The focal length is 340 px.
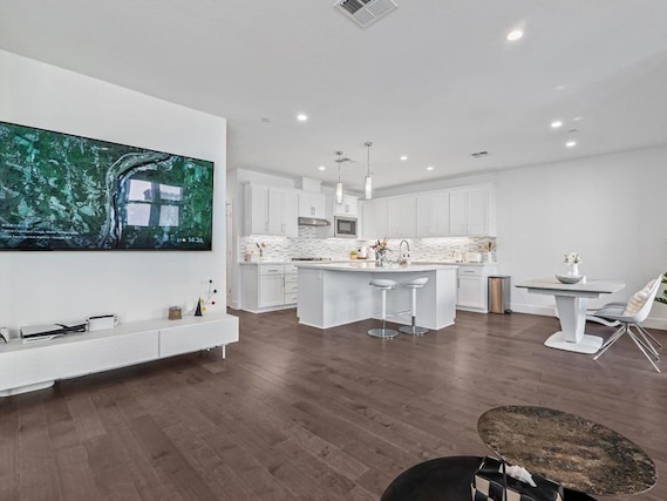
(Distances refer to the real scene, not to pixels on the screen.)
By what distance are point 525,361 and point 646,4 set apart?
3.12 metres

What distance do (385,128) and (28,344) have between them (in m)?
4.20

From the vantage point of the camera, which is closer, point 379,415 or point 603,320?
point 379,415

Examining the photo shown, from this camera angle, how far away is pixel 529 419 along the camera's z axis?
55.1 inches

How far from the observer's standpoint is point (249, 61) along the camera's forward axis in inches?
117

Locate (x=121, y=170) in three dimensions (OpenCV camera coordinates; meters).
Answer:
(-2.05, -0.78, 3.38)

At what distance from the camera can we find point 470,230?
6.89 metres

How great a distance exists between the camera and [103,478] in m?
1.80

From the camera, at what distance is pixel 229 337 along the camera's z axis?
3.73 m

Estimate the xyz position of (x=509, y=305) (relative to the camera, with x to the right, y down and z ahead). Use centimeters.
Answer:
(343, 107, 645)

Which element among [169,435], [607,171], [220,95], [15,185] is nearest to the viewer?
[169,435]

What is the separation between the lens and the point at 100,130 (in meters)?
3.35

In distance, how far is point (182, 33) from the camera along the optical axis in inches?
102

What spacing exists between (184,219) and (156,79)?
1390 mm

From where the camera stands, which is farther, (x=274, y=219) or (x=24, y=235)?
(x=274, y=219)

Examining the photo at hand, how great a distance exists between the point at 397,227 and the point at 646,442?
6418mm

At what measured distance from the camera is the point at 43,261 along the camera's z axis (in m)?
3.06

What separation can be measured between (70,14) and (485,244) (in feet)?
22.4

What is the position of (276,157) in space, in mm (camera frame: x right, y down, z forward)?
(-986, -1612, 5940)

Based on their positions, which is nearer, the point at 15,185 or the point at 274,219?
the point at 15,185

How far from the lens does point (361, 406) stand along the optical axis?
255cm

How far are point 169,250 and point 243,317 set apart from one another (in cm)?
259

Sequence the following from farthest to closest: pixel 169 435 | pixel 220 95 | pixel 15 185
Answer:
pixel 220 95
pixel 15 185
pixel 169 435
